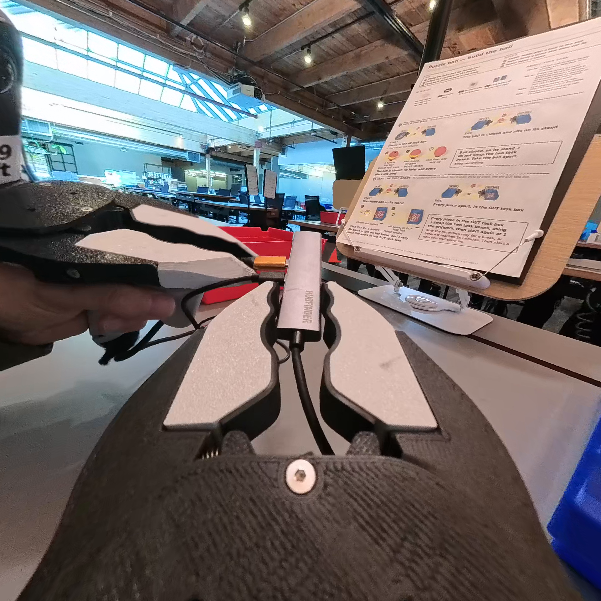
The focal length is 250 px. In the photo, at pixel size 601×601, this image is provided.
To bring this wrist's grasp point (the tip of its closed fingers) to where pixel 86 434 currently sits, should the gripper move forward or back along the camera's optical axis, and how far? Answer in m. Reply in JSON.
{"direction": "forward", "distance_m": 0.039}

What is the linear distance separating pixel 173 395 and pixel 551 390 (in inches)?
15.72

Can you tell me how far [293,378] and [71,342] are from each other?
0.253 meters

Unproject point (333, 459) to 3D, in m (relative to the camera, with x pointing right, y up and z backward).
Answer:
(0.007, -0.033, -0.053)

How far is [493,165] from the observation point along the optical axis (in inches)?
14.93

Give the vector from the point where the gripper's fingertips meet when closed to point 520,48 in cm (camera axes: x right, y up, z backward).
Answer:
(37.3, 42.0, -28.4)

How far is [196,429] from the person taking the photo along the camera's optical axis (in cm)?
6.2

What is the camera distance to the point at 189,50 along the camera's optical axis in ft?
14.254

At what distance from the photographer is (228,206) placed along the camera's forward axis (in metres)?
3.342

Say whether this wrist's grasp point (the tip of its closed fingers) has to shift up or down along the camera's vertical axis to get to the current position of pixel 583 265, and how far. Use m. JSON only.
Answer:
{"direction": "up", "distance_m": 0.165}

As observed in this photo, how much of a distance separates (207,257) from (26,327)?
0.120 meters

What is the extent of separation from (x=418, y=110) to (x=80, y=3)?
572.6cm

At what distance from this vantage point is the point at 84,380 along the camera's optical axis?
0.232 metres

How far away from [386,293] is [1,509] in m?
0.569

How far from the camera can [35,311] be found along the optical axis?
0.489 feet

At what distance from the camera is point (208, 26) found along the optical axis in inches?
164.74

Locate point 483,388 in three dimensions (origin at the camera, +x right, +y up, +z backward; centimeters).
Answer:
(20.5, -9.8, -28.2)

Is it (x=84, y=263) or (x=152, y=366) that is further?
(x=152, y=366)

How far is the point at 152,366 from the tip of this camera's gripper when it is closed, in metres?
0.206

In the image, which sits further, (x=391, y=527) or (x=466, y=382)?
(x=466, y=382)

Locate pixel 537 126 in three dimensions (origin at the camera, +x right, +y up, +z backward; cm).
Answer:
(34.0, 25.0, -36.2)

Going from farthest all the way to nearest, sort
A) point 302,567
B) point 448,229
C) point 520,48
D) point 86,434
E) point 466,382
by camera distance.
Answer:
point 520,48, point 448,229, point 466,382, point 86,434, point 302,567

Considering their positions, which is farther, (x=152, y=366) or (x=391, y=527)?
(x=152, y=366)

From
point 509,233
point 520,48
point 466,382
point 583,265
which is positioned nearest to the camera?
point 466,382

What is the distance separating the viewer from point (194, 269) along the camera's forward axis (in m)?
0.141

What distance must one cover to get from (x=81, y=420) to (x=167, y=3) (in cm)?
611.0

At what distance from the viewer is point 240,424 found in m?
0.067
